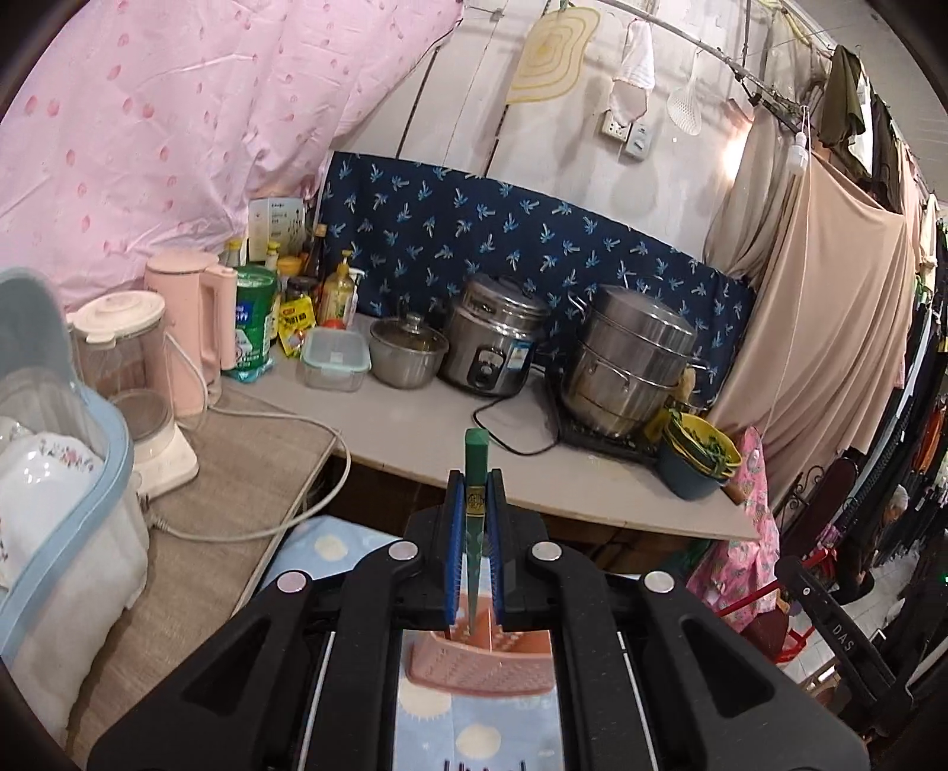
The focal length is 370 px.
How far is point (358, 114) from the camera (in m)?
0.79
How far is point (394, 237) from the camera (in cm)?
100.7
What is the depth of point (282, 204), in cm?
78.9
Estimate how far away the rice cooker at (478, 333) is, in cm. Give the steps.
Real size ≈ 21.6 cm
Endpoints: (447, 321), (531, 355)
Size in pixels = √((531 - 447)² + (355 - 321)²) = 91 px
Distance from the camera = focal length × real size / size in pixels = 370 × 21.6 / 91 = 87.8 cm
